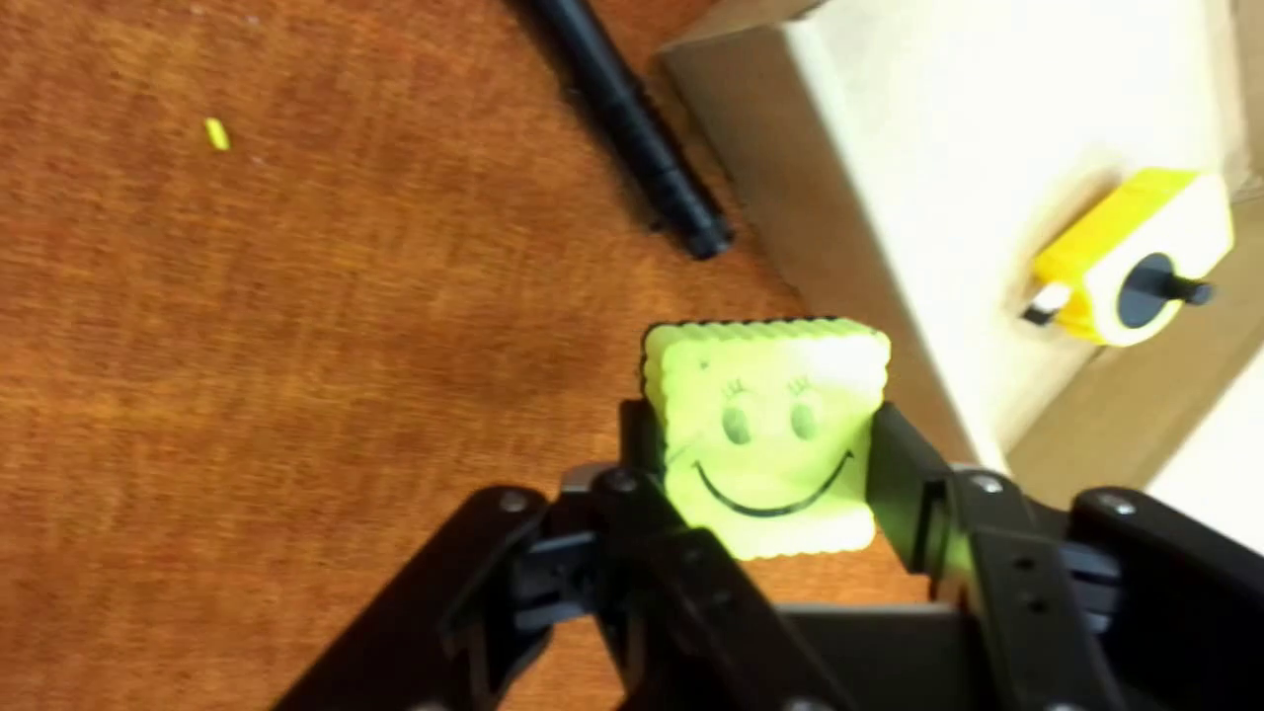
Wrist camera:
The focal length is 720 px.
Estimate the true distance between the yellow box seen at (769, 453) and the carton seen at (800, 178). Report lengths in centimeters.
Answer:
7.7
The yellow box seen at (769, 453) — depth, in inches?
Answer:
5.8
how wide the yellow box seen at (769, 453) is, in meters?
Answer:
0.045
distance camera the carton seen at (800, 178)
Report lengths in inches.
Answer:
7.3
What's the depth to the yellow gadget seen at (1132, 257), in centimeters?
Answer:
26.8
